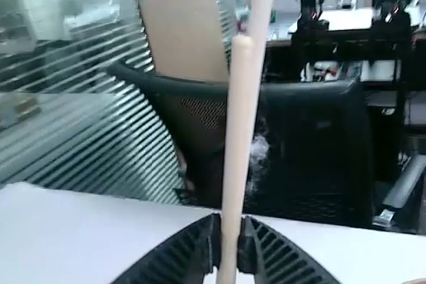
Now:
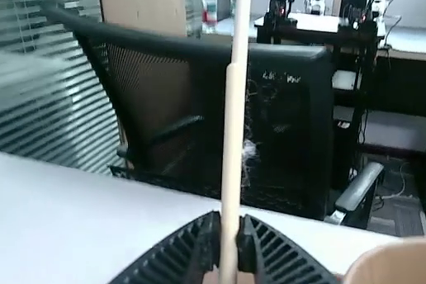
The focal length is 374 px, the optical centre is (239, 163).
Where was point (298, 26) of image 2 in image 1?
[330, 28]
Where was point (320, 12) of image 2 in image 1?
[352, 6]
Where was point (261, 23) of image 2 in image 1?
[294, 30]
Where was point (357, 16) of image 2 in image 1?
[389, 10]
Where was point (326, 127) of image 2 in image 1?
[364, 142]
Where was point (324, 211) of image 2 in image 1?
[372, 212]
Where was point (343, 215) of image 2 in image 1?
[391, 213]
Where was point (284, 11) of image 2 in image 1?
[315, 15]
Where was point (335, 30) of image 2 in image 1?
[368, 25]
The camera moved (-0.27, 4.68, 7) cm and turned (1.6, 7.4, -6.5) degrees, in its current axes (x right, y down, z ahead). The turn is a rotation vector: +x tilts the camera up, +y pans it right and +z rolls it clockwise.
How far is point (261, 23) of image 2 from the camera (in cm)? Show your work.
In image 1: (294, 30)
Lens distortion: small
With the camera's turn undone = (294, 30) rotated by (-1.6, -7.4, 6.5) degrees = (259, 47)
Disparity in y = 47 - 23 = 24 px
Pixels from centre = 47 - 163 = -116 px
Depth = (focal length * move down - pixels from centre * move ahead) / disparity = (374 * 4.68 - (-116) * 7) / 24 = (1750.32 - (-812)) / 24 = 2562.32 / 24 = 106.8 cm
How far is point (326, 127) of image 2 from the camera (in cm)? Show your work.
In image 1: (364, 142)
Lens distortion: small
With the camera's turn undone = (364, 142) rotated by (-1.6, -7.4, 6.5) degrees = (313, 164)
Disparity in y = 164 - 127 = 37 px
Pixels from centre = 164 - 163 = 1 px
Depth = (focal length * move down - pixels from centre * move ahead) / disparity = (374 * 4.68 - 1 * 7) / 37 = (1750.32 - 7) / 37 = 1743.32 / 37 = 47.1 cm
